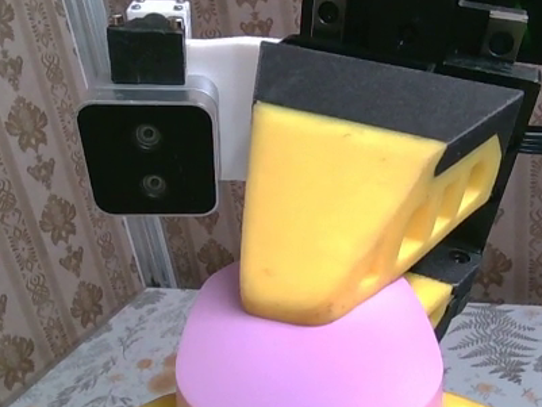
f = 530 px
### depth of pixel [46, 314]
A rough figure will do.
73 cm

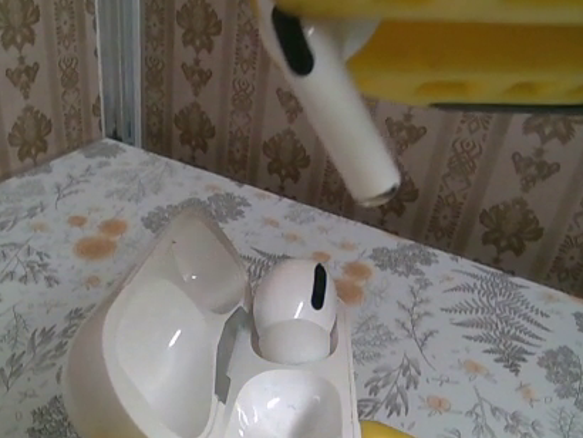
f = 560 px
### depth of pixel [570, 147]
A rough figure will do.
57 cm

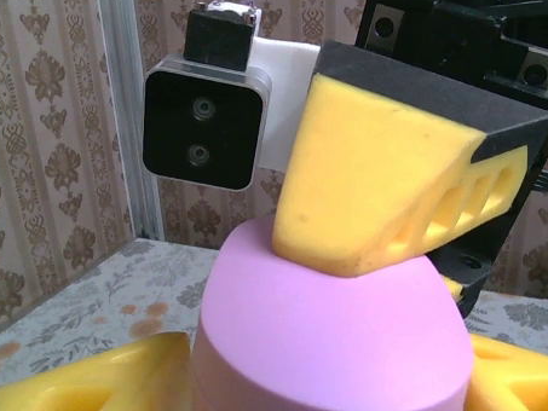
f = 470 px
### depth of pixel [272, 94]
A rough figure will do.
18 cm

